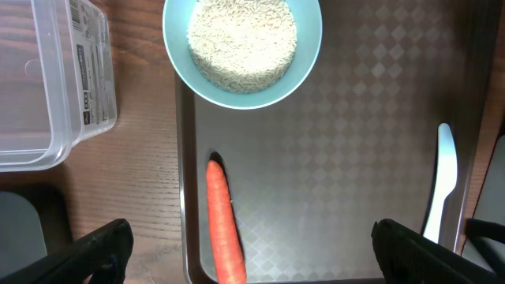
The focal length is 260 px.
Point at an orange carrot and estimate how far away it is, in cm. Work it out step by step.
Pixel: (226, 252)
Opposite edges: (209, 225), (233, 220)
Size in the image = sqrt((233 - 209)^2 + (225 - 220)^2) = 25 px
True size ≈ 2.4 cm
Depth = focal length * true size / size in the image = 260 * 2.4 / 25 = 25.0 cm
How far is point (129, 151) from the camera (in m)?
0.251
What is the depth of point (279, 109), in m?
0.252
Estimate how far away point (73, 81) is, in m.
0.164
